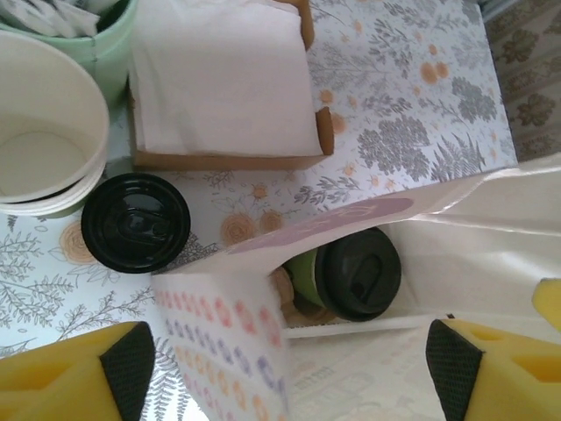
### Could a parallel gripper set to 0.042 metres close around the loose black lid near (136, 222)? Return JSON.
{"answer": false}

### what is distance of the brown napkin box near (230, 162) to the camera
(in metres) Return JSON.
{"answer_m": 0.352}

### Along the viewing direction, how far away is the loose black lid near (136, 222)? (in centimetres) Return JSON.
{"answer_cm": 31.4}

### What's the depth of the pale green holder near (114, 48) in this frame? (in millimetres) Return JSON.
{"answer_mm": 218}

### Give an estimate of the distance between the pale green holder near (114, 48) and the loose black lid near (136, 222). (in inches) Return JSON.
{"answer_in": 6.0}

